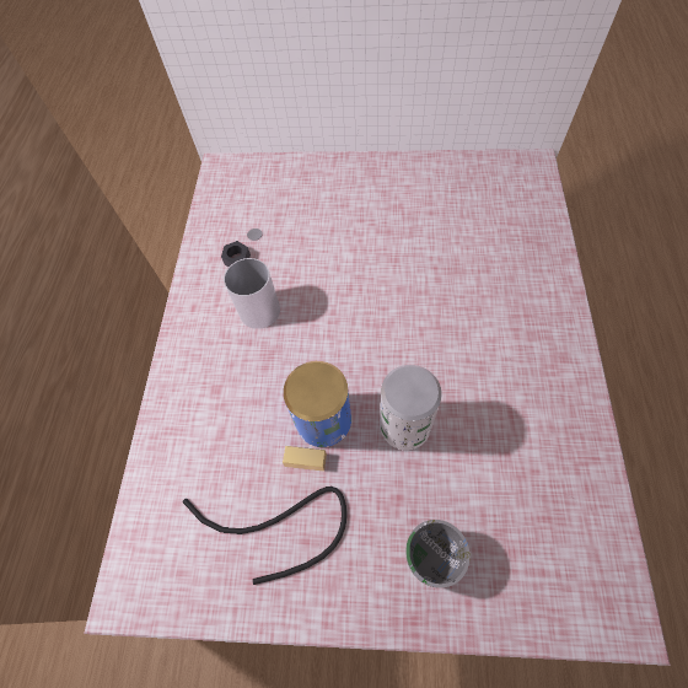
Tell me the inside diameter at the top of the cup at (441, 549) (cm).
6.0
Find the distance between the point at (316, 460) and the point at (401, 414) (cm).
14.4
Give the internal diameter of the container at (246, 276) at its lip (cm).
5.9
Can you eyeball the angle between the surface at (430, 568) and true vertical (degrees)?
89
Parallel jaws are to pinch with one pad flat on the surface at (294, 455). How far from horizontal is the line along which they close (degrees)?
90
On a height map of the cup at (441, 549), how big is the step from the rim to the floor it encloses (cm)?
5.1
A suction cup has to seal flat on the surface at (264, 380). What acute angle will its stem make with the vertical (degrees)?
0
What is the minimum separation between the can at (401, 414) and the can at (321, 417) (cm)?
3.7
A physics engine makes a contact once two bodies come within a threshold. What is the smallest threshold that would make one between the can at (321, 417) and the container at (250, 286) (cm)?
13.3
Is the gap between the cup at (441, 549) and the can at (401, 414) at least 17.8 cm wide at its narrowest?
no
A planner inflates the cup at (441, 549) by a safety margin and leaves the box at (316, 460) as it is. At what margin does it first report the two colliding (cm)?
13.0
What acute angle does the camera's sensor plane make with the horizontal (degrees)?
28
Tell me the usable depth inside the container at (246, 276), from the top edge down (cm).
8.2
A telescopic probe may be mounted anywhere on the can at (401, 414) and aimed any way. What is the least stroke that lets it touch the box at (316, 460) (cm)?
7.5
